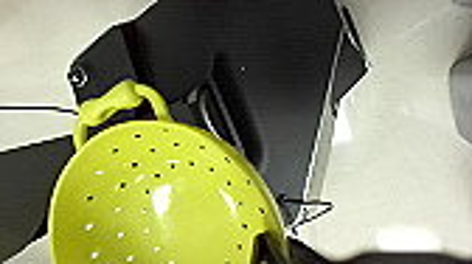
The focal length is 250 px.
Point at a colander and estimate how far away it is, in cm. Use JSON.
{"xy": [164, 200], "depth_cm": 15.9}
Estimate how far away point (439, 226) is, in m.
0.666
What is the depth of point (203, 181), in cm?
15.2
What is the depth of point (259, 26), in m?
0.433
